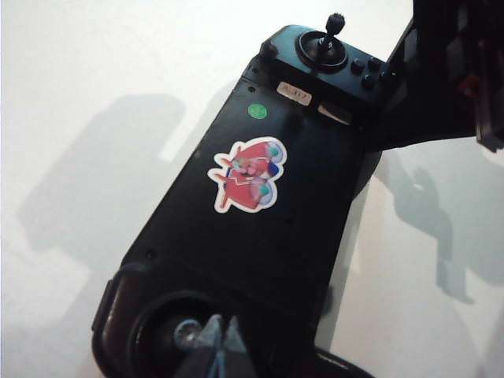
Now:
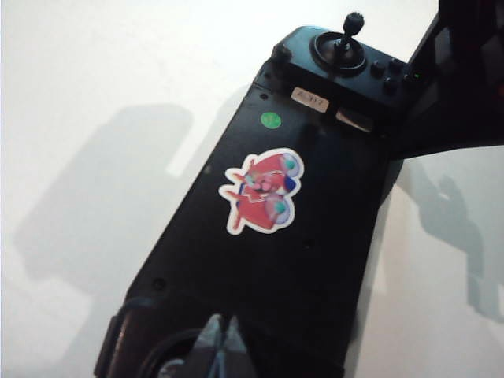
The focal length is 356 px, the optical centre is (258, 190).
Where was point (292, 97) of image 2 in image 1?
[278, 90]
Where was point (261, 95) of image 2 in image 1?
[249, 88]
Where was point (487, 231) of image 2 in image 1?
[458, 220]
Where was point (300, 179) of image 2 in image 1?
[283, 165]
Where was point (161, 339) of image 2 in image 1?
[152, 296]
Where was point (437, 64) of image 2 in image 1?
[405, 62]
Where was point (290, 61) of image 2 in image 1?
[277, 57]
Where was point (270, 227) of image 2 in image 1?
[254, 207]
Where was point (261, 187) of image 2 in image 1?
[246, 171]
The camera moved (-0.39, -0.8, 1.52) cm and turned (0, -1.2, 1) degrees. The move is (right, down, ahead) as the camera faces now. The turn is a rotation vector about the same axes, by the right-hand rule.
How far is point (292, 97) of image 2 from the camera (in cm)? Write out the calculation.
Match in image 1: (278, 90)
Lens distortion: small
Corrected for the turn = (278, 90) rotated by (0, 1.2, -1) degrees = (284, 89)
Shift in x = 284 - 292 = -8 px, too small to triangulate
Depth ~ 18.8 cm
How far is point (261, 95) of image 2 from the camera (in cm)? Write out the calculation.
Match in image 1: (249, 88)
Lens distortion: small
Corrected for the turn = (249, 88) rotated by (0, 1.2, -1) degrees = (255, 88)
Shift in y = 88 - 95 = -7 px, too small to triangulate
Depth ~ 18.5 cm
